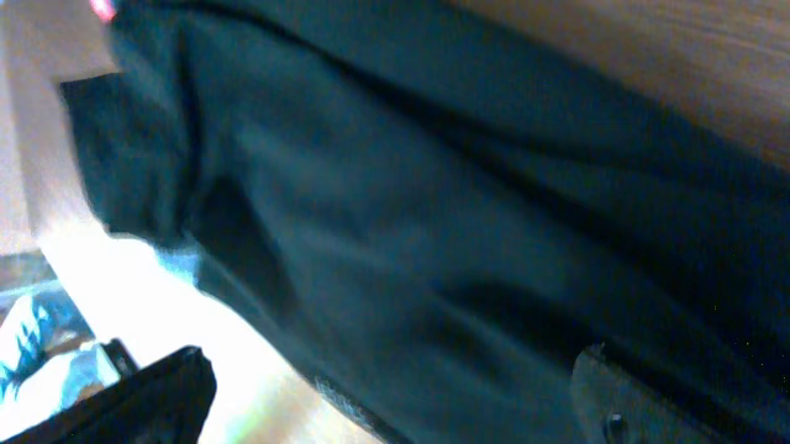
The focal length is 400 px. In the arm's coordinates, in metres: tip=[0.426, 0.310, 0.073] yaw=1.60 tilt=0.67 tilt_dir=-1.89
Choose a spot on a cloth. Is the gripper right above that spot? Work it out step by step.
Cloth: at (459, 217)
Where the gripper would land: (496, 288)
Error right in the image ~ -0.015 m
Error up in the image ~ 0.024 m
Image right, in the arm's axes = (cos(yaw), sin(yaw)) = (cos(1.60), sin(1.60)) = (-0.029, 1.000)
Image up, in the arm's axes = (-sin(yaw), cos(yaw)) = (-1.000, -0.029)
Move = error right * image right + error up * image up = -0.015 * (-0.029, 1.000) + 0.024 * (-1.000, -0.029) = (-0.024, -0.016) m
Goal = tip + move = (0.426, 0.310) + (-0.024, -0.016) = (0.402, 0.294) m
Length of the move = sqrt((-0.024)**2 + (-0.016)**2) = 0.029 m
Lined up (within 0.02 m)? 0.029 >= 0.02, so no
